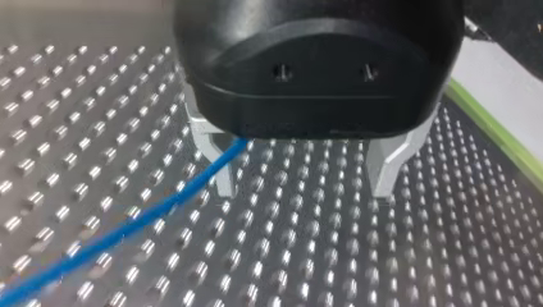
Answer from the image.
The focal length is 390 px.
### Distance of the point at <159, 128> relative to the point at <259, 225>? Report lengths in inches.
3.5 in

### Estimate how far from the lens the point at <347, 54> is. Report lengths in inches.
2.9 in

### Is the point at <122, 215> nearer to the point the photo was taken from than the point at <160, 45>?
Yep

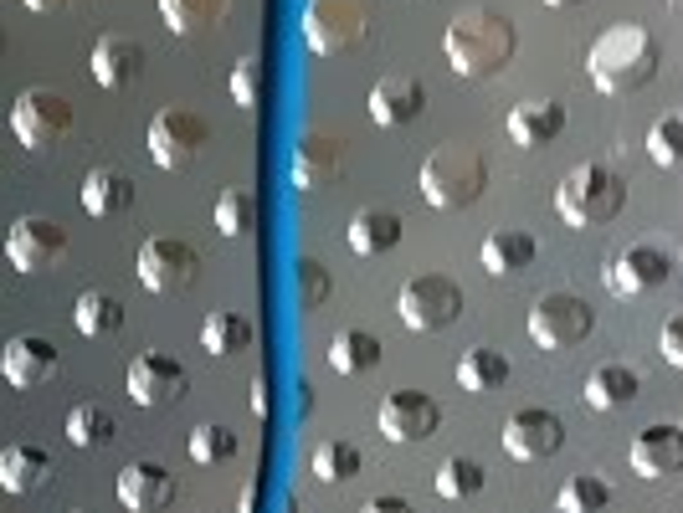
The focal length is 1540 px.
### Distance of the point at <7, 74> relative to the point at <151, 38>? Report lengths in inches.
0.9 in

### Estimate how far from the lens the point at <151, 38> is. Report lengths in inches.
8.7 in

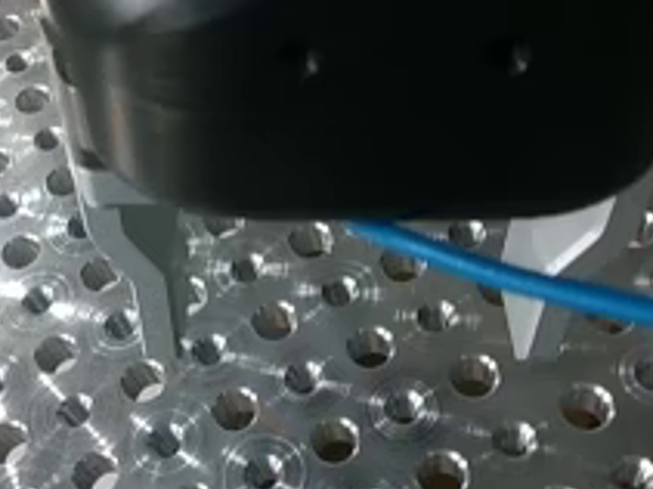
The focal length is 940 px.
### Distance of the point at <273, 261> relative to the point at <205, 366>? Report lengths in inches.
1.1 in

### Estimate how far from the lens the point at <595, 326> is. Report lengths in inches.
7.0 in

